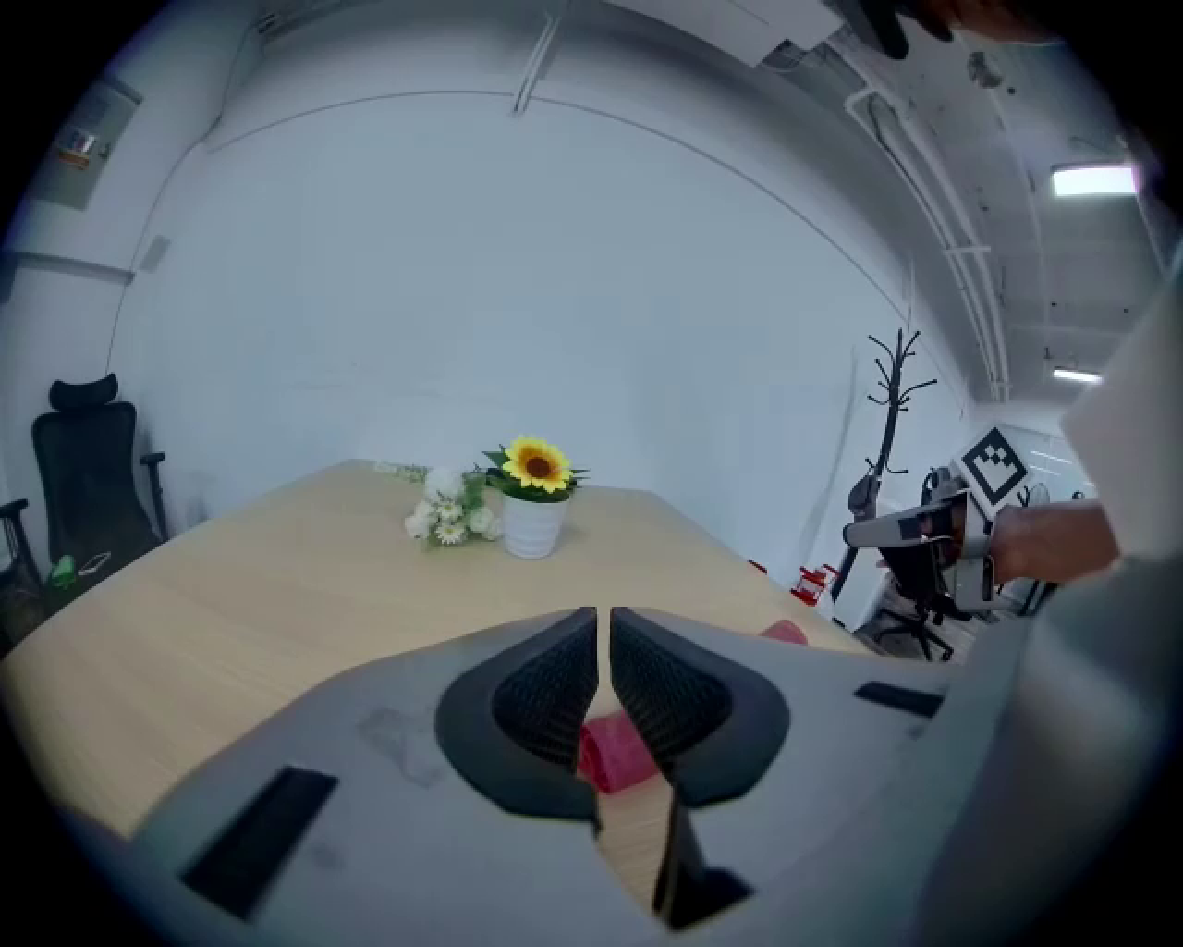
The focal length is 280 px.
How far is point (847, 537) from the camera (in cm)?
22.7
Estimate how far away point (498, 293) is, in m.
0.716
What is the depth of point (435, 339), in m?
0.703
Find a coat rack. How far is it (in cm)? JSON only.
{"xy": [856, 504], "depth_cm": 105.6}
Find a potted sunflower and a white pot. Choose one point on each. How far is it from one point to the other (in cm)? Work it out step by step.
Potted sunflower: at (531, 472), depth ~ 38.0 cm
White pot: at (531, 528), depth ~ 39.1 cm
Gap across the image ~ 8.0 cm
Depth gap = 39.1 - 38.0 = 1.1 cm
Straight-line distance = sqrt(gap across the image**2 + depth gap**2) = sqrt(8.0**2 + 1.1**2) = 8.1 cm
